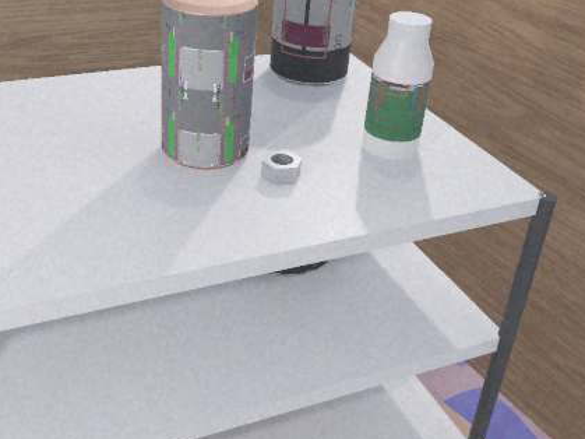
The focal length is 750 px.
How far from the camera would you say the spot at 471,394 is? Tell me briefly.
Answer: The spot at 471,394 sits about 77.0 centimetres away.
Ranking the can seen at 207,73 and the spot at 187,309 by distance from the camera, which comes out farther? Tell me briefly.
Answer: I think the spot at 187,309.
Tell me the distance from the viewpoint to the spot at 302,147. Tell me briefly.
Answer: 58.3 centimetres or so.
Checking: how far is the spot at 258,171 from my camera right now? Tell me briefly.
Answer: The camera is 54.7 centimetres from the spot at 258,171.
